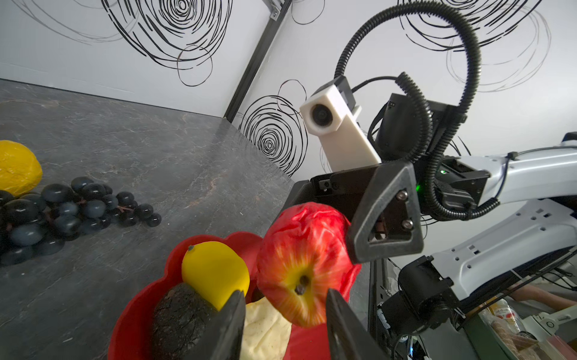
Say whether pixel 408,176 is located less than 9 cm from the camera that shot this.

no

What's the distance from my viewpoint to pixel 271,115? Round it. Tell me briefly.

Roughly 80 cm.

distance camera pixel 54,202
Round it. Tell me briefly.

About 19 cm from the camera.

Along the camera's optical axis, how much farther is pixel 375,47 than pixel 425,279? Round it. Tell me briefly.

by 27 cm

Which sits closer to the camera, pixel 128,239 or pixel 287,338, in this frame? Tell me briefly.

Looks like pixel 287,338.

